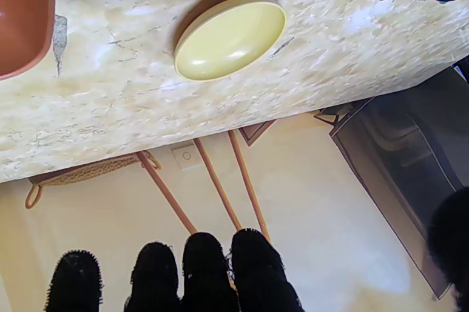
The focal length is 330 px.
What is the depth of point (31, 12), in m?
0.151
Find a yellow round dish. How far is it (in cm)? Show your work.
Pixel: (234, 32)
Edges: (175, 63), (283, 9)
Size in pixels = sqrt((283 - 175)^2 + (63 - 9)^2) = 121 px
True size ≈ 9.7 cm
Distance from the camera = focal length * true size / size in pixels = 330 * 9.7 / 121 = 26.5 cm
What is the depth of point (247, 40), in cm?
28.9
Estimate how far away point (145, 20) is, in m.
0.234
